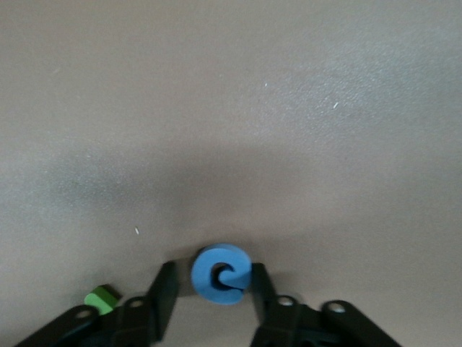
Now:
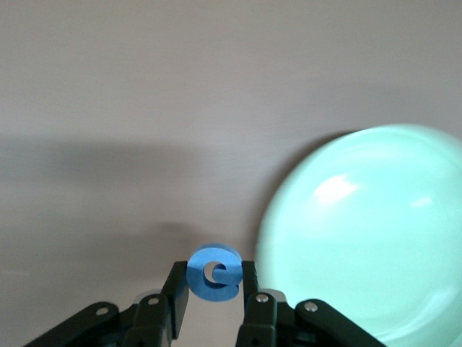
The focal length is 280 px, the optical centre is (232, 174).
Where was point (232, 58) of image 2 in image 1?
out of view
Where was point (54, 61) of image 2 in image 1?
out of view
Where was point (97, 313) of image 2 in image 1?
on the gripper
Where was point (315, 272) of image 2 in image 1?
out of view
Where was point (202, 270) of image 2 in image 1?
moved
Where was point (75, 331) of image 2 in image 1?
on the gripper
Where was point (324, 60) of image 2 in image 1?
out of view
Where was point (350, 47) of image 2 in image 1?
out of view
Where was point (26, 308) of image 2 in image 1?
[373, 146]
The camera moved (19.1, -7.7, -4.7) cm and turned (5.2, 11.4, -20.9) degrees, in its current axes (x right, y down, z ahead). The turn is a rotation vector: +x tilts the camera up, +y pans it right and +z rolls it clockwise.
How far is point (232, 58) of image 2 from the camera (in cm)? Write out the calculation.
Match in image 1: out of view, so can't triangulate
Depth by eye ≈ 21.5 cm
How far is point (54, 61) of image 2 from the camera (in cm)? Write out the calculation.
Match in image 1: out of view, so can't triangulate
Depth by eye ≈ 19.9 cm
